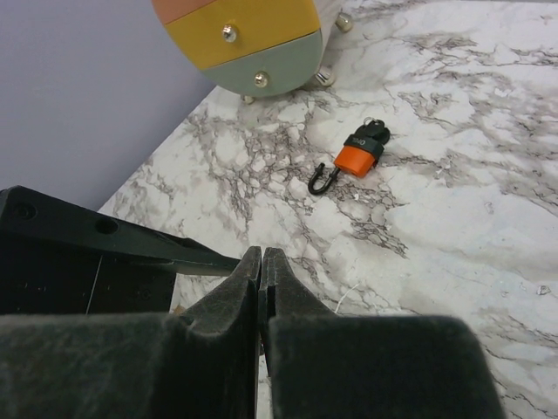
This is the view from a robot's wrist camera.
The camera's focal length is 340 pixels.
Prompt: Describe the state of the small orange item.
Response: It is a padlock with its shackle open.

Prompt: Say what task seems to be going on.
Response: Possibly reaching for a padlock

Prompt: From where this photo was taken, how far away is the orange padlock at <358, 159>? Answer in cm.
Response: 37.6 centimeters

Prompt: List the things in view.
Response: Padlock, marbled surface, colourful box with round knobs, black gripper

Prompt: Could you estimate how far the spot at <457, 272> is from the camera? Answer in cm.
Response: 28.4 centimeters

